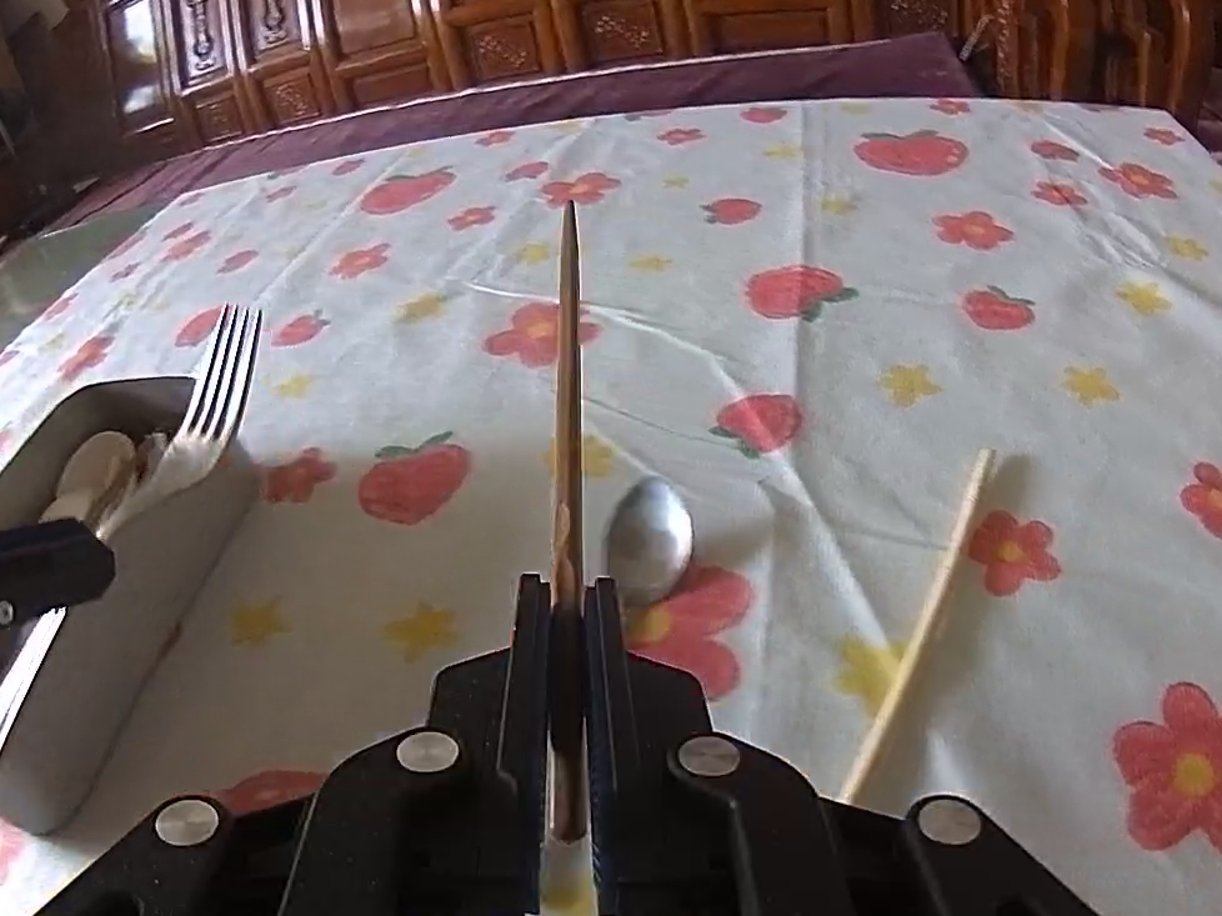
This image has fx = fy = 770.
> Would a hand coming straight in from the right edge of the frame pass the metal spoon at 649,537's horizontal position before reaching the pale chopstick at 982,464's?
no
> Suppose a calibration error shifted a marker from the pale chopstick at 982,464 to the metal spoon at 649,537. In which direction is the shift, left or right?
left
